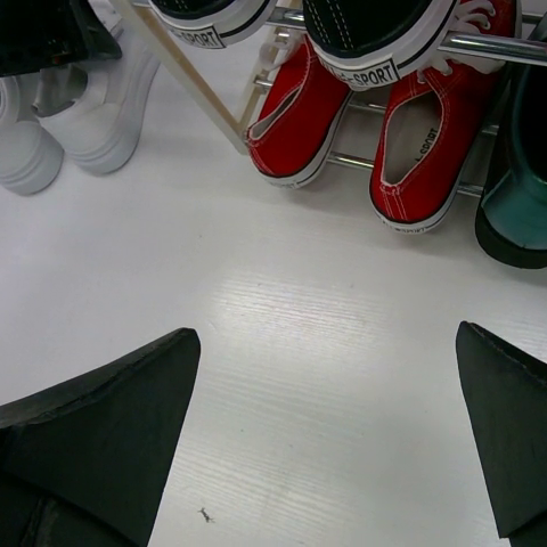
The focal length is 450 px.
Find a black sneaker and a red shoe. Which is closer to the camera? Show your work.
Black sneaker: pixel (206, 23), depth ≈ 21.6 cm
Red shoe: pixel (290, 139), depth ≈ 34.3 cm
Compare the depths: 21.6 < 34.3
Answer: black sneaker
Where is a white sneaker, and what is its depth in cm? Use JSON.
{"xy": [22, 156], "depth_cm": 45.7}
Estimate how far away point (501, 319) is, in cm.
35.9
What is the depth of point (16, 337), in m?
0.451
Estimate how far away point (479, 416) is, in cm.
12.6
